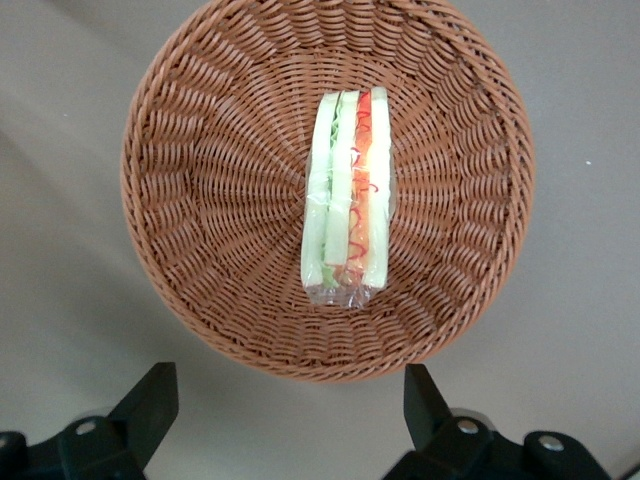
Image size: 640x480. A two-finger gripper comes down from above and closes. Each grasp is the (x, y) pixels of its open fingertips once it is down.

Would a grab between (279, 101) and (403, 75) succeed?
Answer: No

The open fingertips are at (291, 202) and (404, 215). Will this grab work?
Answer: Yes

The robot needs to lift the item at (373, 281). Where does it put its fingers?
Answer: [[290, 184], [406, 187]]

